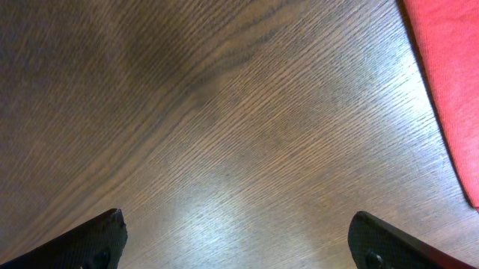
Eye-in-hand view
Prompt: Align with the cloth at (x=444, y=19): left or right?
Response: Right.

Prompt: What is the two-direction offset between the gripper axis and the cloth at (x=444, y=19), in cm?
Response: Right 10.7 cm, then up 7.3 cm.

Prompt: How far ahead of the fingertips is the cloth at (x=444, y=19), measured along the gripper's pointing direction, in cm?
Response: ~6.6 cm.

